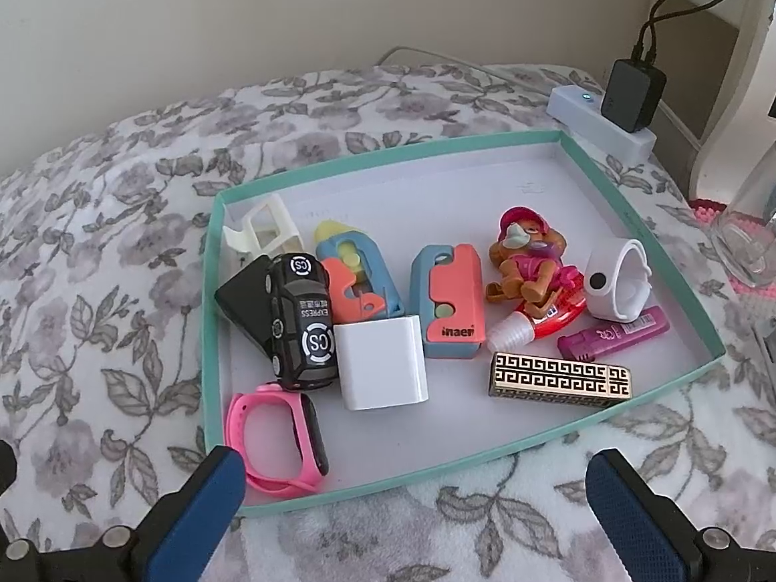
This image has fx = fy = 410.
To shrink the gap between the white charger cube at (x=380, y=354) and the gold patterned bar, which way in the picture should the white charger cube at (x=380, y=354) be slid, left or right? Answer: right
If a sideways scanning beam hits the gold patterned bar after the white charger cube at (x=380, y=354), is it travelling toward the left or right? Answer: right
